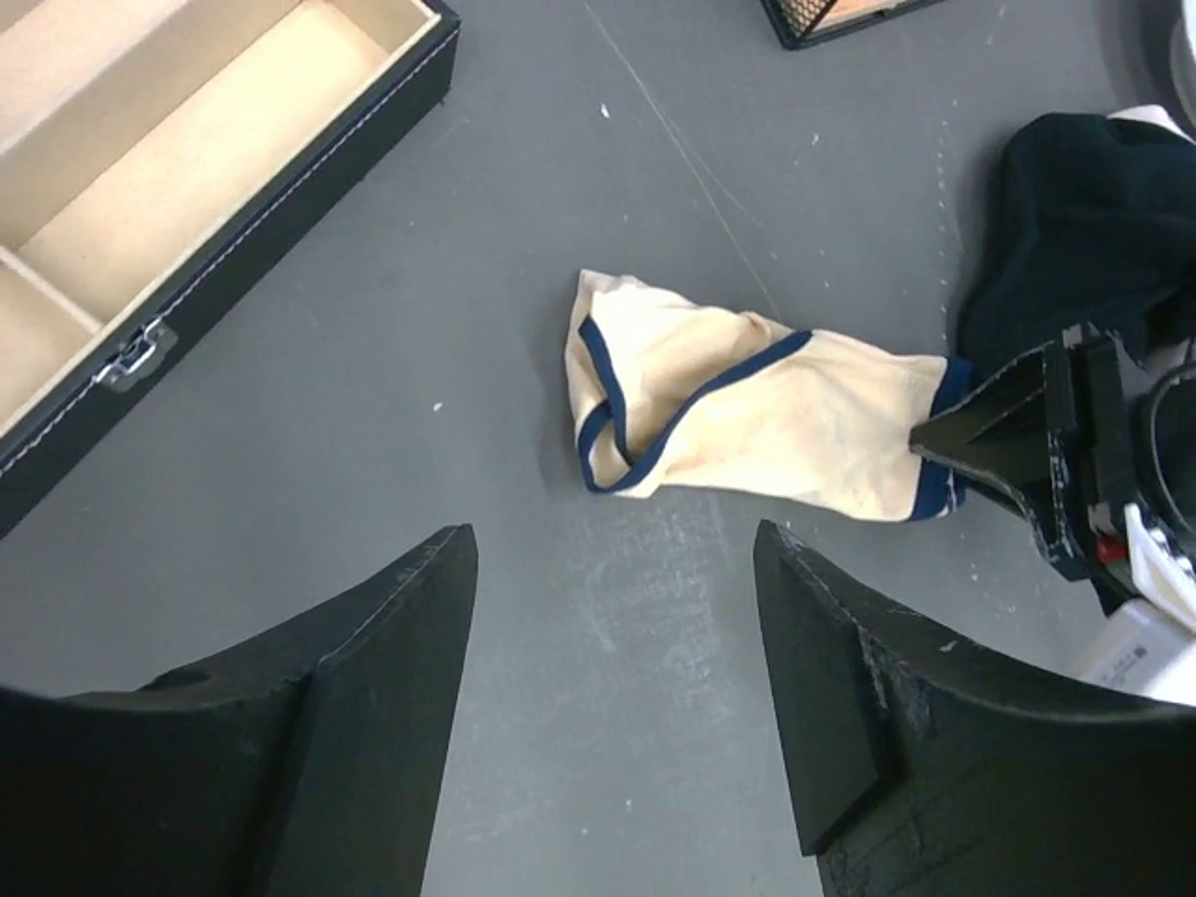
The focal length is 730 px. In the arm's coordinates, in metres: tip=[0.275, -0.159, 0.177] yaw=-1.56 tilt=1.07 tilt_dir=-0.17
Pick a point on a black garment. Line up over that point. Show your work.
Black garment: at (1094, 223)
Where the gripper would land: (495, 558)
Gap right in the picture ≈ 0.301 m
Gap up in the picture ≈ 0.172 m
Picture right, in the arm's axes = (cos(yaw), sin(yaw)) = (cos(-1.56), sin(-1.56)) = (0.011, -1.000)
Picture up, in the arm's axes = (-sin(yaw), cos(yaw)) = (1.000, 0.011)
Move = gap right × picture right + gap up × picture up = 0.301 × (0.011, -1.000) + 0.172 × (1.000, 0.011) = (0.175, -0.299) m
Target = tip + move = (0.275, -0.159) + (0.175, -0.299) = (0.450, -0.458) m
Length of the move = √(0.175² + (-0.299)²) = 0.346 m
Lined up before the move (within 0.02 m)? 0.346 ≥ 0.02, so no
